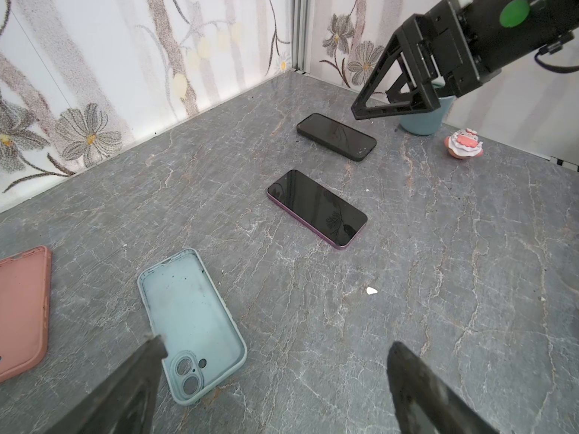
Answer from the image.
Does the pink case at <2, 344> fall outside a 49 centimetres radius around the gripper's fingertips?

No.

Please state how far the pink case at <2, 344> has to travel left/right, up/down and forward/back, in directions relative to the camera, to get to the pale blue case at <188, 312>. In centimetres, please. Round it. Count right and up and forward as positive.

(+19, +2, +2)

